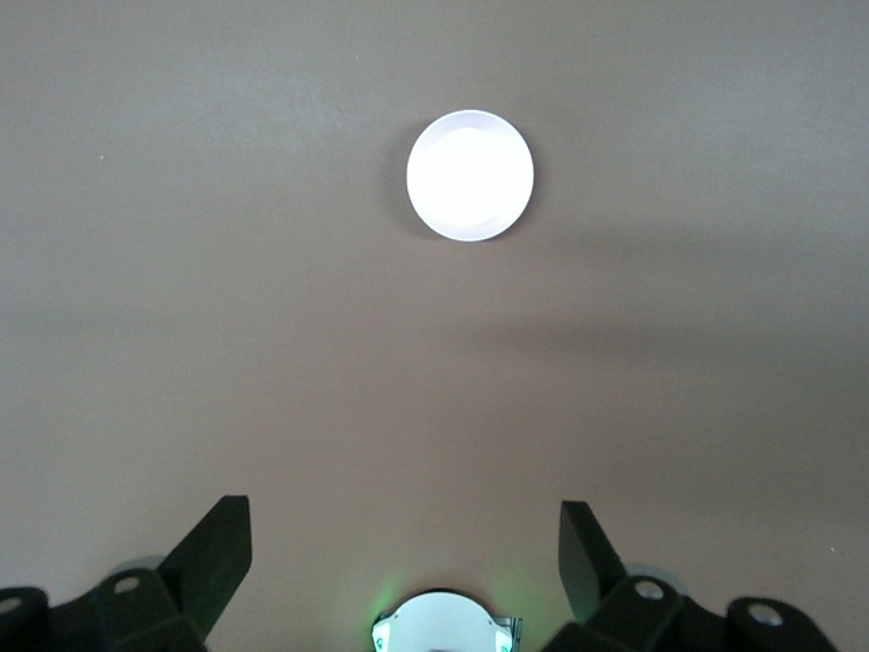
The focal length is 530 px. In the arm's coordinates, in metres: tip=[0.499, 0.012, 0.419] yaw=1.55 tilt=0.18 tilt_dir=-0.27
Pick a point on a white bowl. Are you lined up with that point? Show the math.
White bowl: pixel (469, 163)
Spot straight below the gripper: (446, 287)
Offset right in the picture ≈ 0.024 m
Offset up in the picture ≈ 0.128 m
Picture right, in the arm's axes = (cos(yaw), sin(yaw)) = (cos(1.55), sin(1.55)) = (0.021, 1.000)
Picture up, in the arm's axes = (-sin(yaw), cos(yaw)) = (-1.000, 0.021)
Move = offset right * picture right + offset up * picture up = 0.024 * (0.021, 1.000) + 0.128 * (-1.000, 0.021) = (-0.127, 0.027) m
Target = tip + move = (0.499, 0.012) + (-0.127, 0.027) = (0.372, 0.039) m
Length of the move = sqrt((-0.127)^2 + 0.027^2) = 0.130 m
Lined up (within 0.02 m)? 0.130 >= 0.02, so no
